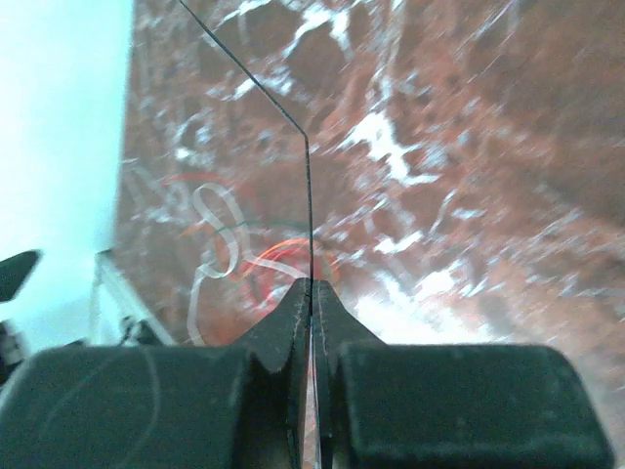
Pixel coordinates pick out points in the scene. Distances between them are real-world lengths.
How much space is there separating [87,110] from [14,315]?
43.6cm

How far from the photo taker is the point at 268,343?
0.084 m

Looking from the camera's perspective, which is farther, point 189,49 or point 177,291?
point 177,291

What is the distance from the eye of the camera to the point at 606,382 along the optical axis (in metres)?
0.226

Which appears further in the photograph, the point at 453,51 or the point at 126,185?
the point at 126,185

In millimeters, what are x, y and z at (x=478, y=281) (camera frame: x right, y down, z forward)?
(116, 31, 271)

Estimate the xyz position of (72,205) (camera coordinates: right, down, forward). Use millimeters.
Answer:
(-442, -58, 693)

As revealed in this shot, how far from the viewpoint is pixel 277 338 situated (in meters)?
0.088

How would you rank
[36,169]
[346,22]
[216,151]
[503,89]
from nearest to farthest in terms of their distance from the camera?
1. [503,89]
2. [346,22]
3. [216,151]
4. [36,169]

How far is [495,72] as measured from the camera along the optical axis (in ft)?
0.808

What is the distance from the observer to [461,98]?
26.3 cm

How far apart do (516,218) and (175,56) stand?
1.512ft

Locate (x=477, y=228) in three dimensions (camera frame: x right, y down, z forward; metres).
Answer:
(0.113, -0.007, 0.267)

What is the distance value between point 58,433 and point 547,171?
0.873ft

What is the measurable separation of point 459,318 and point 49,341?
0.885 metres

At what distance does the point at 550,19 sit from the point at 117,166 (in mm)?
689

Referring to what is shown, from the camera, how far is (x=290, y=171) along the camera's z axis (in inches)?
15.05

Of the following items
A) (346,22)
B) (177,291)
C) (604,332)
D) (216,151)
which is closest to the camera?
(604,332)

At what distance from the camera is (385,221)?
12.45 inches

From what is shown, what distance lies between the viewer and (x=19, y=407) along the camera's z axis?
0.117ft

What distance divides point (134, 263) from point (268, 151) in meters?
0.399

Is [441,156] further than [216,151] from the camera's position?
No

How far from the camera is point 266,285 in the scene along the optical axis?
0.429 meters
